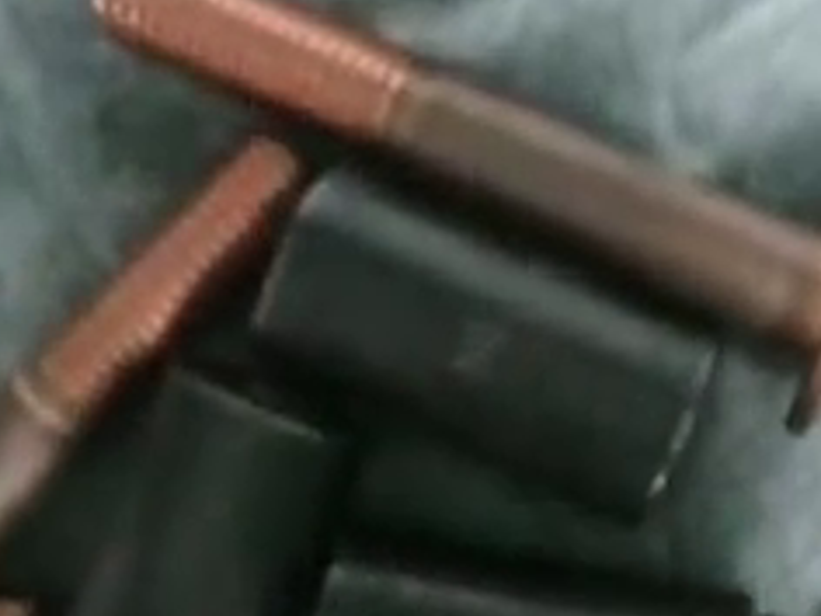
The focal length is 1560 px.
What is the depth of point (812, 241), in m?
0.109
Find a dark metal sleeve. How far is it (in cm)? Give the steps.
Pixel: (572, 384)
Endpoints: (279, 247), (686, 436)
Span in the image = sqrt((686 - 279)**2 + (436 - 247)**2) = 449 px
Actual span ~ 3.2 cm
Depth = focal length * actual span / span in the image = 1560 * 3.2 / 449 = 11.1 cm
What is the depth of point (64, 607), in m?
0.129
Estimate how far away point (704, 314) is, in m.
0.112
